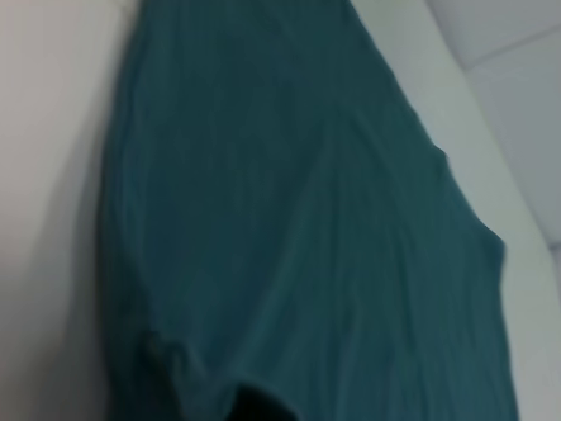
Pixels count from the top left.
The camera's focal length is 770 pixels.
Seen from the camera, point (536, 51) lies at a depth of 98.4 cm.
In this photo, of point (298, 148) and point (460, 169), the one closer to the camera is point (298, 148).
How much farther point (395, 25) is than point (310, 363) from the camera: 39.2 cm.
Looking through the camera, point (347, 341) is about 41.7 cm away.
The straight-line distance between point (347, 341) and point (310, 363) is 5.1 cm.
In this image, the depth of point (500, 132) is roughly 107.7 cm.
